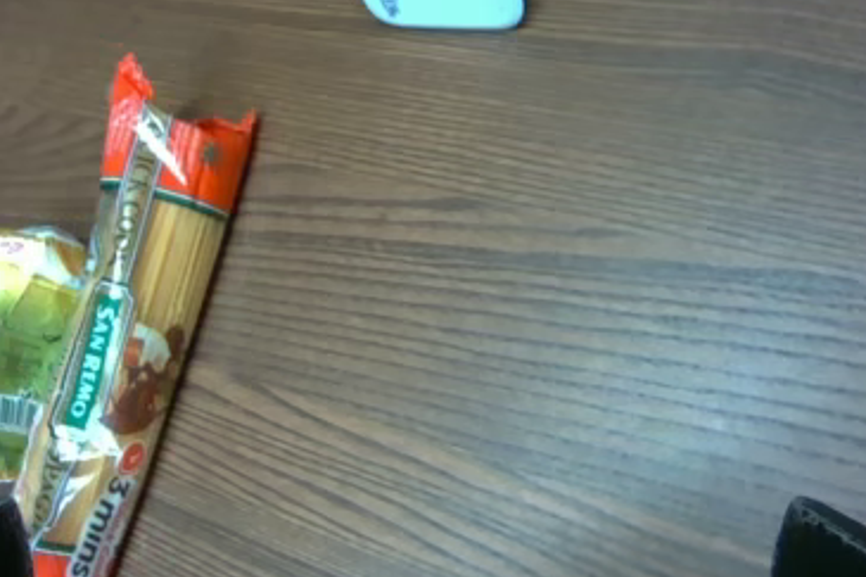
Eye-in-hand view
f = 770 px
Suppose the left side of the image were blacked out. Would the packet at pixel (27,288) be hidden?
A. yes
B. no
Answer:
A.
After a horizontal flip of this frame, like a selfie preview, where would the packet at pixel (27,288) appear: left or right?
A. left
B. right
Answer:
B.
